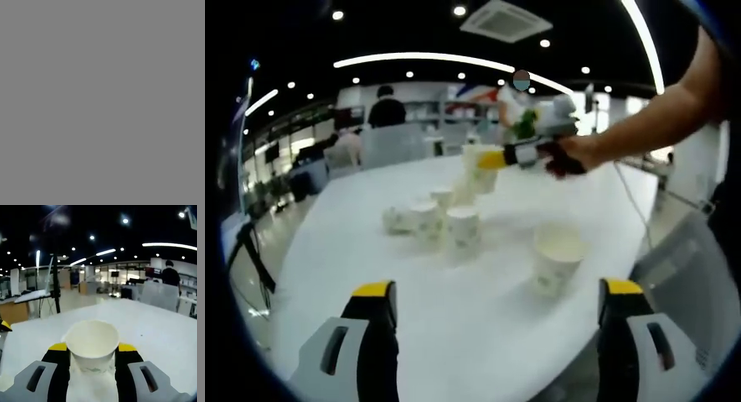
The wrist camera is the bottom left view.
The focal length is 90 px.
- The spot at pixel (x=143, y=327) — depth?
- 42.5cm
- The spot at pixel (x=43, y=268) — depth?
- 474.3cm
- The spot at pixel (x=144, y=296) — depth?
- 91.9cm
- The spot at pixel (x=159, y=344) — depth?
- 27.3cm
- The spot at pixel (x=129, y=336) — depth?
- 35.3cm
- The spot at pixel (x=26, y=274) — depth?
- 430.0cm
